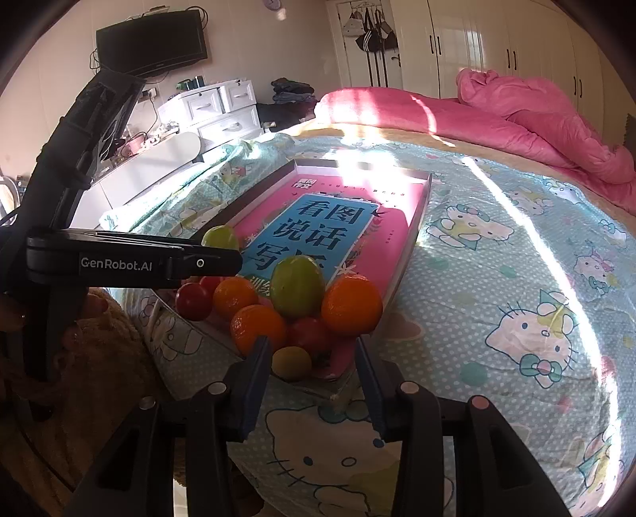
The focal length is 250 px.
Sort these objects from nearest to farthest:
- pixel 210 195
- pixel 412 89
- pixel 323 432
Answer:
pixel 323 432 < pixel 210 195 < pixel 412 89

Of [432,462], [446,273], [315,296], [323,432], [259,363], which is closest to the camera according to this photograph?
[432,462]

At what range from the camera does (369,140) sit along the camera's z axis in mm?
509

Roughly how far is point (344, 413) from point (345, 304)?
0.237 feet

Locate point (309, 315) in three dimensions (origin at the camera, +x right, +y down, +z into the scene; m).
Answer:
(-0.004, 0.025, 0.168)

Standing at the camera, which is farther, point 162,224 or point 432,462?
point 162,224

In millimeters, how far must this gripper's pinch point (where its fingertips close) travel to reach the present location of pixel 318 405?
51

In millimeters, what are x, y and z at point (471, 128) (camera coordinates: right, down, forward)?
(459, -443, 508)

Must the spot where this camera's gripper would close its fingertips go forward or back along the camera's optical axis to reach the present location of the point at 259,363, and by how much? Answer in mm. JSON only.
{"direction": "back", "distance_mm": 35}

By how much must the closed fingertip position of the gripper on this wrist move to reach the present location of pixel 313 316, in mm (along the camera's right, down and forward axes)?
(-3, -10, 38)

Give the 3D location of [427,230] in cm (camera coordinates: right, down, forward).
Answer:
(12.6, -5.4, 25.1)

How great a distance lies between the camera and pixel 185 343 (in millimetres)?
201

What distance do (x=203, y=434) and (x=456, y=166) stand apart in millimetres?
519

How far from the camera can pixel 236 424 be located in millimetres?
64

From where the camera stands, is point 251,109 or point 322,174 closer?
point 322,174

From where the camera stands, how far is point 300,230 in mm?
270

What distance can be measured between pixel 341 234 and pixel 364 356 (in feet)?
0.577

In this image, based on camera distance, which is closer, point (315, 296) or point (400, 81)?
point (315, 296)

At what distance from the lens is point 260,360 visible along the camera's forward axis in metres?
0.096

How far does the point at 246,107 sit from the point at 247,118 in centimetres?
8.4

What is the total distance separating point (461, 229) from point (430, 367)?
180mm

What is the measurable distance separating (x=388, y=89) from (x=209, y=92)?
1.012 metres

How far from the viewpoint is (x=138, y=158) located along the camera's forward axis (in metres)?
0.813

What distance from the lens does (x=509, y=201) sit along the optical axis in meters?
0.282

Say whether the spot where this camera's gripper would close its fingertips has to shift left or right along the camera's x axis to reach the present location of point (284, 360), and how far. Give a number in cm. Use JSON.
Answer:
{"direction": "left", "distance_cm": 1.9}

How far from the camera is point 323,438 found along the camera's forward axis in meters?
0.132

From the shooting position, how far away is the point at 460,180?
336mm
